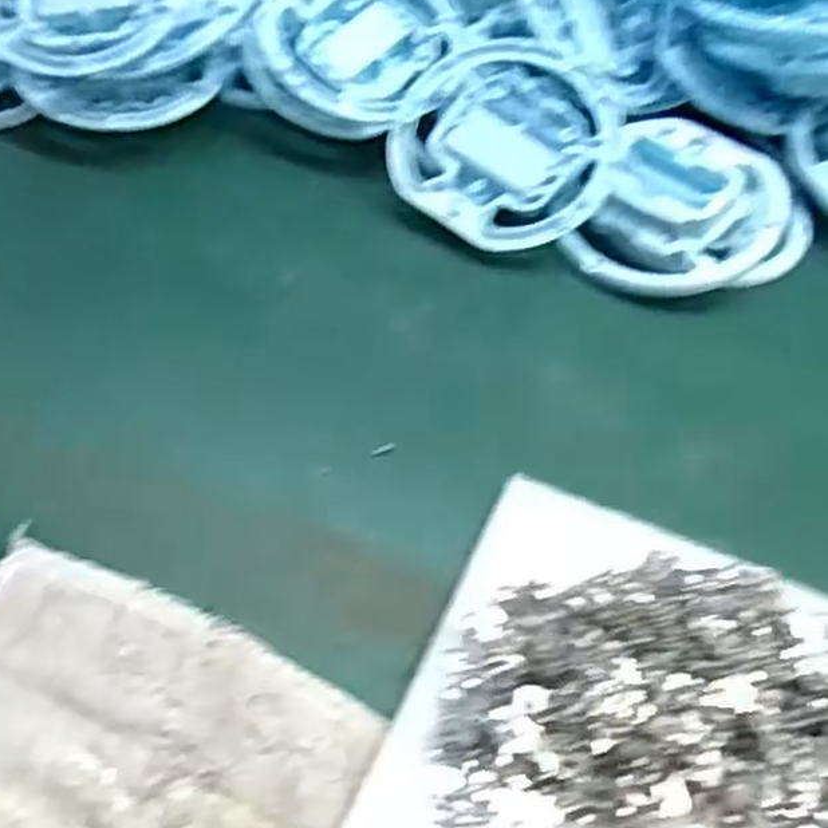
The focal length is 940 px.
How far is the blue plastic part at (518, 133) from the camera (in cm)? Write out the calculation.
Opposite edges: (414, 83), (598, 207)
True size ≈ 10.5 cm
Apparent size = √((598 - 414)² + (207 - 83)²) = 222 px
Depth = focal length × true size / apparent size = 940 × 10.5 / 222 = 44.5 cm
